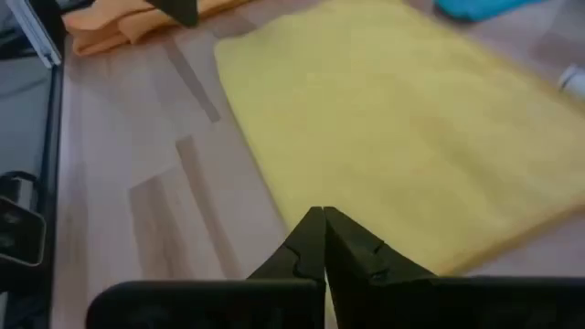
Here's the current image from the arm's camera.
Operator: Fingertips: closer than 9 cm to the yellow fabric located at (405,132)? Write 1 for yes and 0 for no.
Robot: 0
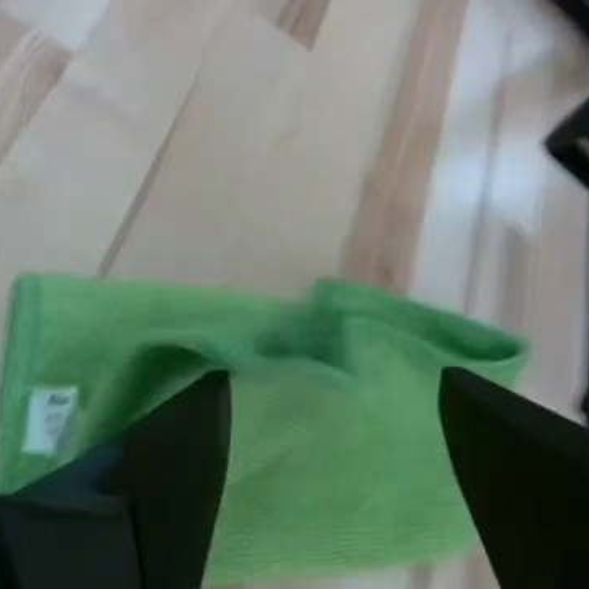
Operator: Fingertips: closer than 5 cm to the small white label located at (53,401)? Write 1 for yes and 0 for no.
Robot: 0
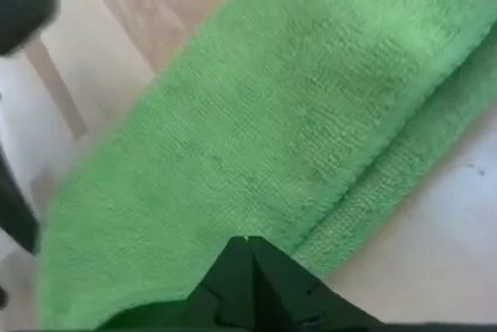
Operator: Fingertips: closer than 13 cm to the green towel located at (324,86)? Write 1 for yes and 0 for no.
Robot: 1
